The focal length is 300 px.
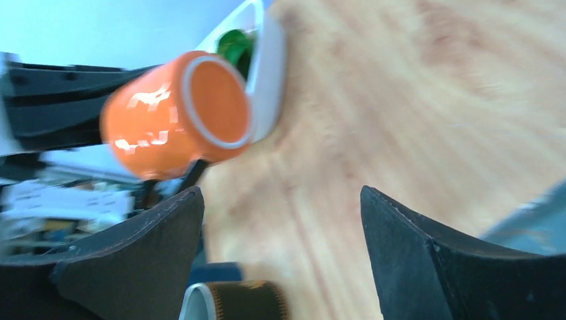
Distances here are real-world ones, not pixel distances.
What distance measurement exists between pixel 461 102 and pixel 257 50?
308 millimetres

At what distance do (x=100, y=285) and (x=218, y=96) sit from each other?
0.163m

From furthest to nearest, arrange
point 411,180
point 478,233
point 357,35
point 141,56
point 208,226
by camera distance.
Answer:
1. point 141,56
2. point 208,226
3. point 357,35
4. point 411,180
5. point 478,233

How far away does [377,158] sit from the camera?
34.3 centimetres

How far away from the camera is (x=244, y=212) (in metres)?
0.541

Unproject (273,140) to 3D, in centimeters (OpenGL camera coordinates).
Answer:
(-1.6, 3.5, -51.8)

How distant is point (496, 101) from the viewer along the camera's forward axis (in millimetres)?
260

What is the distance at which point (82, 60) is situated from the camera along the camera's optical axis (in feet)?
2.218

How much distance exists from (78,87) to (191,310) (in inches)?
11.83

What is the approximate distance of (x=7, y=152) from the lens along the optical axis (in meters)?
0.225

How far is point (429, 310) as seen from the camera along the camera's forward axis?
0.263 feet

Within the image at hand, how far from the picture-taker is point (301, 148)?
0.455 m

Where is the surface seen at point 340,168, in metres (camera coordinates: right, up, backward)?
(0.075, -0.011, -0.386)

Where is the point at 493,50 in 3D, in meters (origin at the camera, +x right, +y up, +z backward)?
(0.195, 0.101, -0.271)

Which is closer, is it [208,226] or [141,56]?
[208,226]

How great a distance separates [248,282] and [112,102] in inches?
11.70

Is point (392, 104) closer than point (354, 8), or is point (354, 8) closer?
point (392, 104)

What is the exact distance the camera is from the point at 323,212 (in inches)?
15.43

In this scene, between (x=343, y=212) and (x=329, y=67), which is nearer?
(x=343, y=212)

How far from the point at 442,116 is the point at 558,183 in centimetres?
10.9

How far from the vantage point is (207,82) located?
20.5 cm

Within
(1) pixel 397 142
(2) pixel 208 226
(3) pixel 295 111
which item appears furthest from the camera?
(2) pixel 208 226

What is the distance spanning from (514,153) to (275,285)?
0.335 metres
